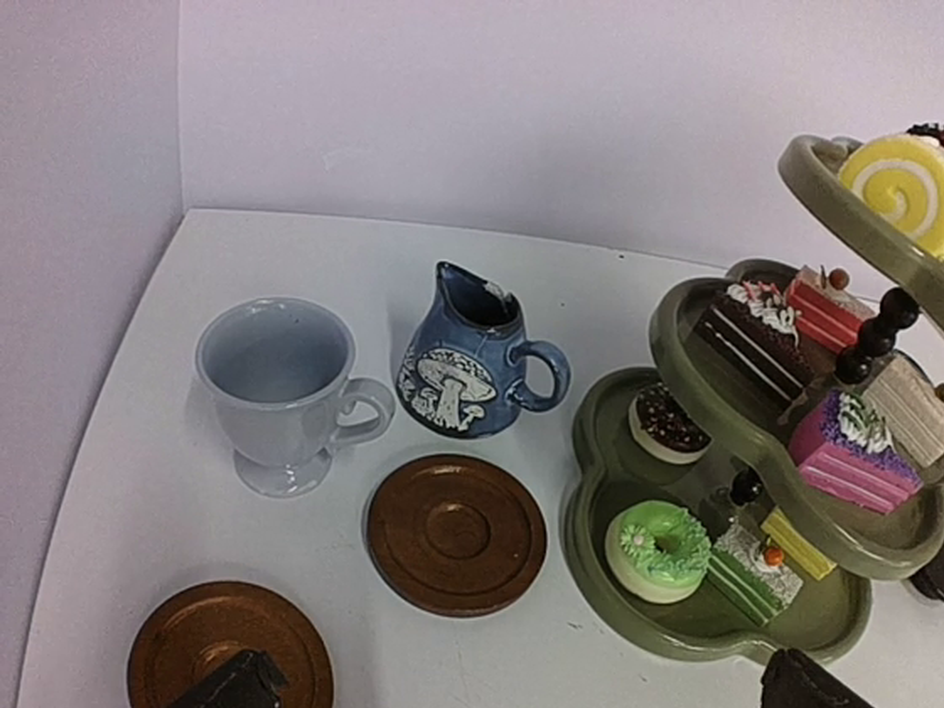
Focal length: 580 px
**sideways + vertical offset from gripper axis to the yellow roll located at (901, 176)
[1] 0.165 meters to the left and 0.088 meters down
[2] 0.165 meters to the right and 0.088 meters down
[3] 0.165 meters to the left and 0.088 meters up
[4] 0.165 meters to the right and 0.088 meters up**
[4] 0.165 meters to the right and 0.088 meters up

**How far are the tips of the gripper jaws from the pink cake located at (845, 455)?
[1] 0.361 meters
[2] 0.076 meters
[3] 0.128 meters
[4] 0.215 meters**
[4] 0.215 meters

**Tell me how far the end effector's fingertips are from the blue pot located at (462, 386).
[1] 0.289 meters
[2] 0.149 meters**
[1] 0.289 meters

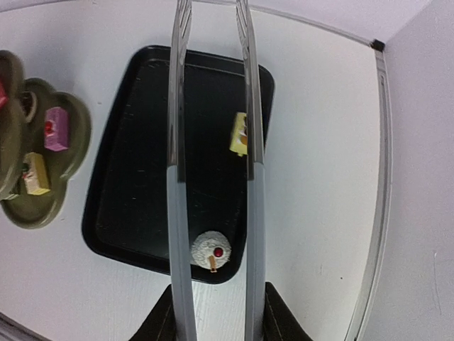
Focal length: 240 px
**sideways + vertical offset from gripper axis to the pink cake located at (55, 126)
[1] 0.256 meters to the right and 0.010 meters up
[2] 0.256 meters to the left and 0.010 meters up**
[2] 0.256 meters to the left and 0.010 meters up

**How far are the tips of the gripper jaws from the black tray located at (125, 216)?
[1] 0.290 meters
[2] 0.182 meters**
[1] 0.290 meters

